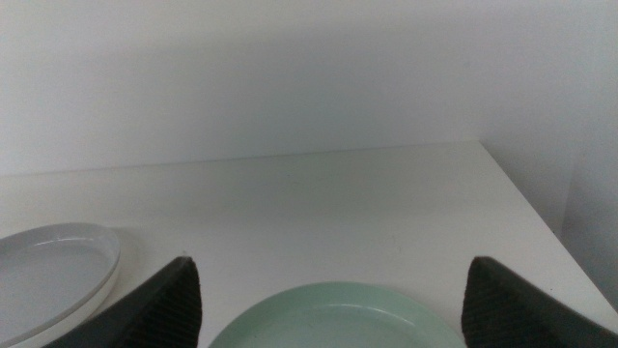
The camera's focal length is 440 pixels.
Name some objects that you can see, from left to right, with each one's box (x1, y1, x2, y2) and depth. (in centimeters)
white plate: [0, 223, 120, 348], 43.5 cm
green plate: [211, 282, 465, 348], 35.3 cm

